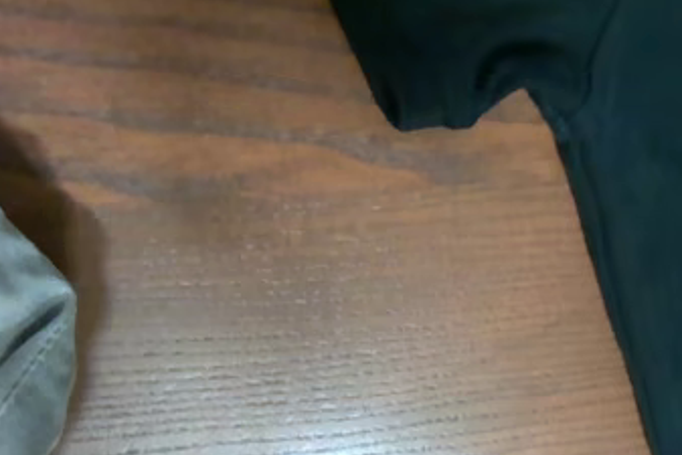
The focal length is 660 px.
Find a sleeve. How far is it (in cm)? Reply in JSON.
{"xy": [472, 17], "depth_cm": 20.6}
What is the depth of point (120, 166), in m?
0.188
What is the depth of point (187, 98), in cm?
19.0
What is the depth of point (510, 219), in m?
0.222
